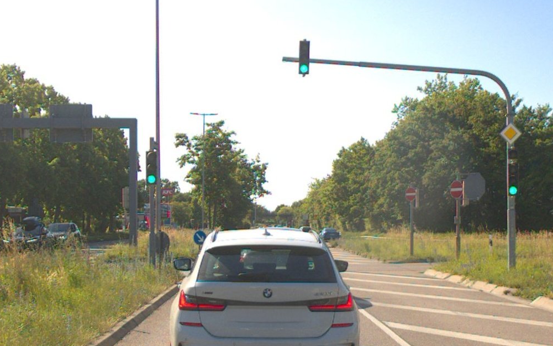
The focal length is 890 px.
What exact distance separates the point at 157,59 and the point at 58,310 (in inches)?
1283

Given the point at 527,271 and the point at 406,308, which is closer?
the point at 406,308

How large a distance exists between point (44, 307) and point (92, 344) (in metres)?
1.85

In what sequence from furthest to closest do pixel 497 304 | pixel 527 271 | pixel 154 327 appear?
pixel 527 271
pixel 497 304
pixel 154 327

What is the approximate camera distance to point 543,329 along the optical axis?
13491 mm

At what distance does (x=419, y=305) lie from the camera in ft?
57.2

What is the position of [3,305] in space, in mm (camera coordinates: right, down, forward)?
(-3699, 1715, 12026)

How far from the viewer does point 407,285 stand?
23.1 metres

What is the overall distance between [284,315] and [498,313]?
369 inches

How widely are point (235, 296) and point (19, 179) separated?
6659 cm

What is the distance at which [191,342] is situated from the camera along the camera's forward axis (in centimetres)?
754

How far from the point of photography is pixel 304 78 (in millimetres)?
23273

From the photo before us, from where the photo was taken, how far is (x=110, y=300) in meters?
13.5

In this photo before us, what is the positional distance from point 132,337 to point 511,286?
11867 mm

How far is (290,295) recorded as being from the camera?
7.62 meters

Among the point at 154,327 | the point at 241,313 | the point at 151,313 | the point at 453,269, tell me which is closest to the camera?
the point at 241,313

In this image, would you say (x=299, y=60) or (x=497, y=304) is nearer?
(x=497, y=304)

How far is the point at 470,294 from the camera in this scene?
20.2 meters

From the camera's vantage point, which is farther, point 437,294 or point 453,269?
point 453,269

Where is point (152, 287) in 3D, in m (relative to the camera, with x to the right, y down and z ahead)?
(-2.53, 2.22, 18.17)

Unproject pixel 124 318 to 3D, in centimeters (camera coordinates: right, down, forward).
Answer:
(-228, 208, 1329)

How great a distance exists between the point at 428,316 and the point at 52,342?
24.7 feet

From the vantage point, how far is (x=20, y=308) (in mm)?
11093
